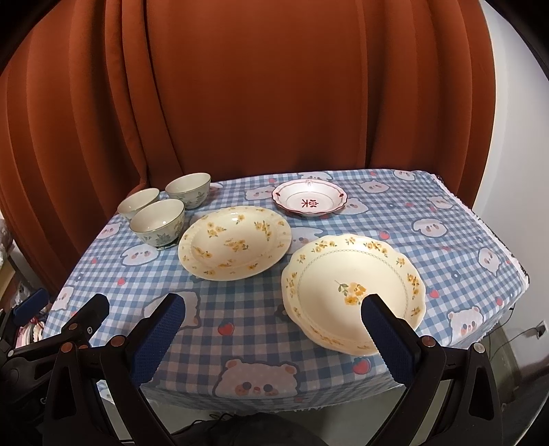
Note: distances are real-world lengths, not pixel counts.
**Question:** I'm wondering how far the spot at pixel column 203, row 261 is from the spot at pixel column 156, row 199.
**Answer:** 24 centimetres.

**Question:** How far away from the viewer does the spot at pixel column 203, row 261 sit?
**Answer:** 35 centimetres.

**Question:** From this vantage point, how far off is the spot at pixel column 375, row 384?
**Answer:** 21 centimetres.

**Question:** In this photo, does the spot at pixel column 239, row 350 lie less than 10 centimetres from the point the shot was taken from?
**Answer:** No.

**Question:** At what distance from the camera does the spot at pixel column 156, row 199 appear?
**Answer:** 46 centimetres.

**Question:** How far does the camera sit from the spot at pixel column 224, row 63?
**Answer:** 41 centimetres.

